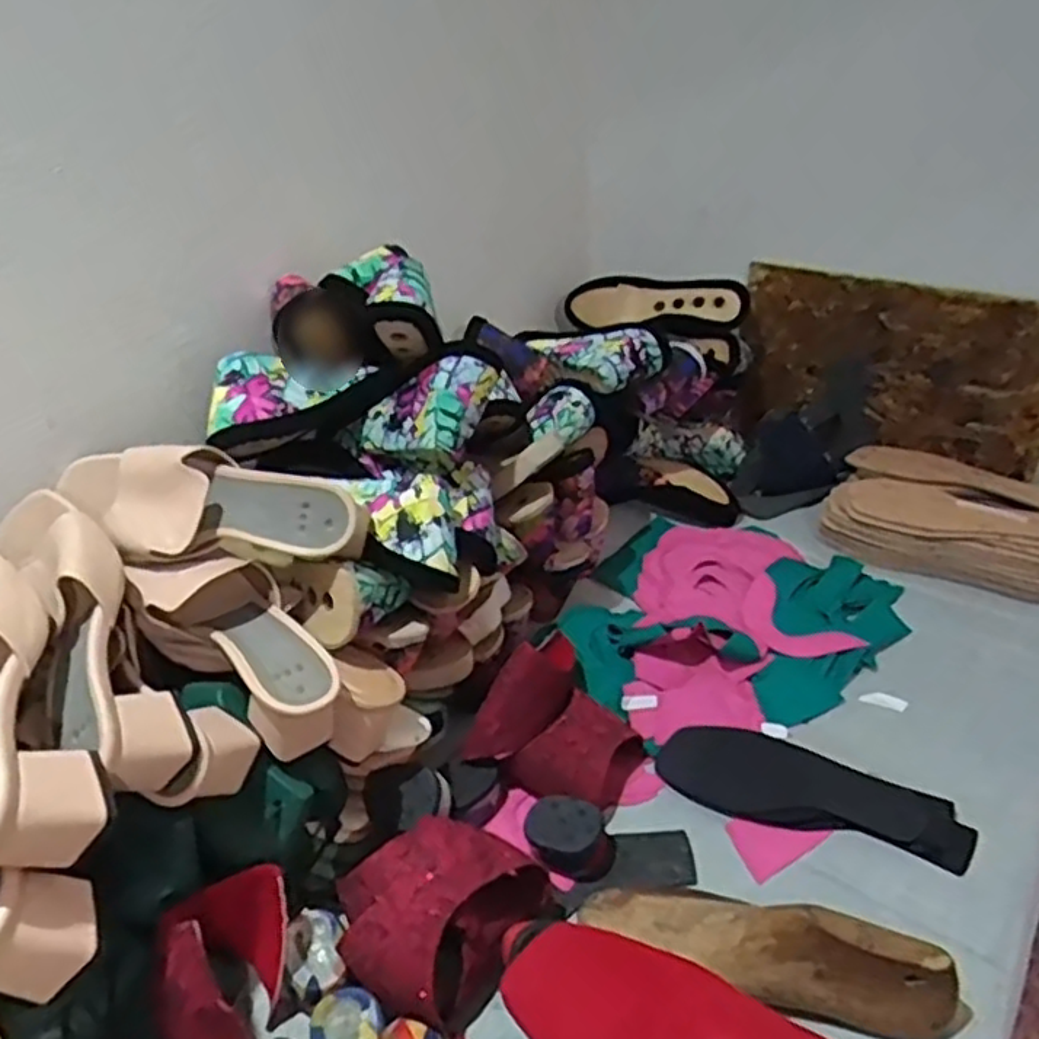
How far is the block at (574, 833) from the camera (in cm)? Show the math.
Opposite edges: (525, 837), (611, 837)
Actual span ≈ 6.7 cm
Span in pixels = 611 - 525 = 86 px
Focal length ≈ 840 px
Distance from the camera = focal length * actual span / span in pixels = 840 * 6.7 / 86 = 65.4 cm
